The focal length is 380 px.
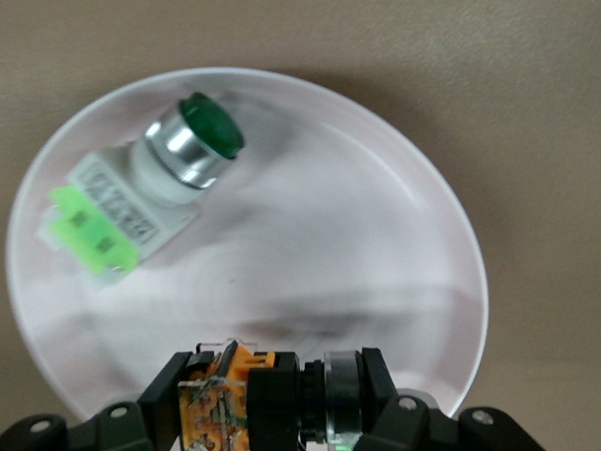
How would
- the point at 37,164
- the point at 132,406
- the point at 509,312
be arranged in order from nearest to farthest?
the point at 132,406 → the point at 37,164 → the point at 509,312

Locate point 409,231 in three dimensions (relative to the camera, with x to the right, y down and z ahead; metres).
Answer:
(0.040, 0.002, 0.142)

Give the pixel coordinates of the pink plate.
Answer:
(378, 232)

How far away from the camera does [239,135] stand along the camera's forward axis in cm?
13.0

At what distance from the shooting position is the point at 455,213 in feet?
0.42

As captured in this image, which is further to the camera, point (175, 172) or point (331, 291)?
point (331, 291)

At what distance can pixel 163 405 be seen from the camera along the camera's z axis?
4.79 inches

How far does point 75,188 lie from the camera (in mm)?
124

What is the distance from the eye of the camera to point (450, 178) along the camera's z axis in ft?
0.46

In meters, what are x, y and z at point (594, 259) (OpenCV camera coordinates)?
(0.111, 0.013, 0.142)

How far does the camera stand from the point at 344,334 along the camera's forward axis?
163 millimetres

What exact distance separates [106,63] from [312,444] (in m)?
0.17

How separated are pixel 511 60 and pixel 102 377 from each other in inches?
8.37

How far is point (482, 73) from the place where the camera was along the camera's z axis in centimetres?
12.6

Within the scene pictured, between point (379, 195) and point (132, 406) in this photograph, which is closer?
point (132, 406)

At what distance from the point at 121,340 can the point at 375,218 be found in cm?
12.9

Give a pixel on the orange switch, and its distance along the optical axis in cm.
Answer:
[221, 400], 12.5 cm

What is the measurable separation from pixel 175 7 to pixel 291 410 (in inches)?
5.50

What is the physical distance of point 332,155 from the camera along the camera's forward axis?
13.7 cm
